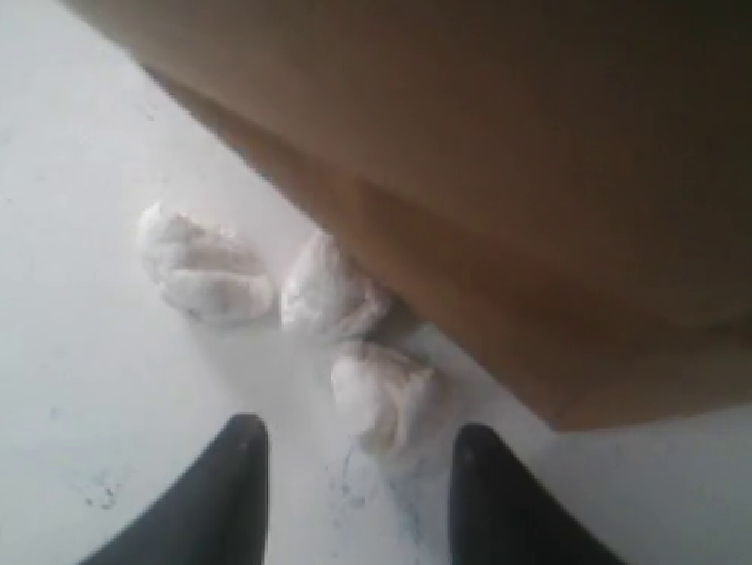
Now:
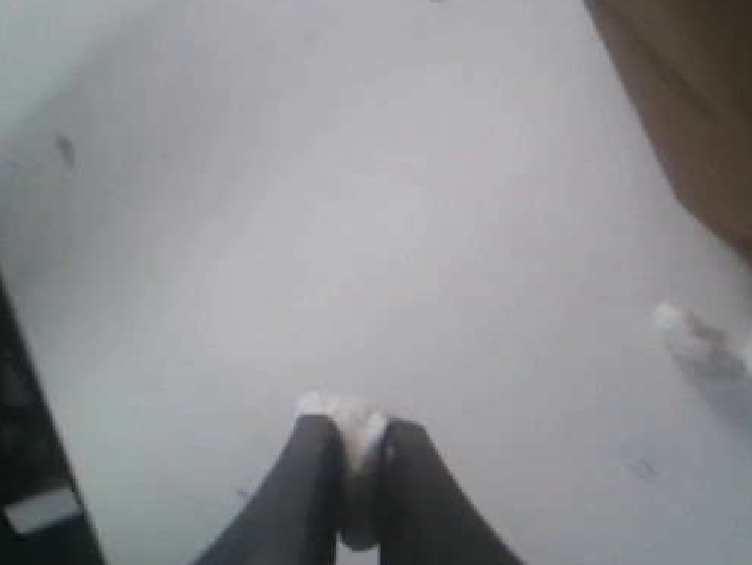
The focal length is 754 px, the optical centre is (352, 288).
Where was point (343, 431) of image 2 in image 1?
moved
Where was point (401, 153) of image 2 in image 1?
out of view
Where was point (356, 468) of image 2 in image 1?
moved
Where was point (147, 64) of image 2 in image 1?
out of view
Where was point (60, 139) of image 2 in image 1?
out of view
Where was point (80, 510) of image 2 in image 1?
out of view
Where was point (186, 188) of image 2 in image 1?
out of view
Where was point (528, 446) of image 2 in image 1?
out of view
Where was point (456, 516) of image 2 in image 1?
on the gripper
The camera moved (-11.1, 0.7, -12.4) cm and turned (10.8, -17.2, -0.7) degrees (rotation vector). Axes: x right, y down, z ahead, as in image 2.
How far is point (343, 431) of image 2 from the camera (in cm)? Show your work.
Match in image 1: it moved, so can't triangulate
Depth by eye ≈ 11.8 cm
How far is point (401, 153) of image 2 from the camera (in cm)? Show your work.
Match in image 1: out of view, so can't triangulate
Depth by eye ≈ 34.3 cm
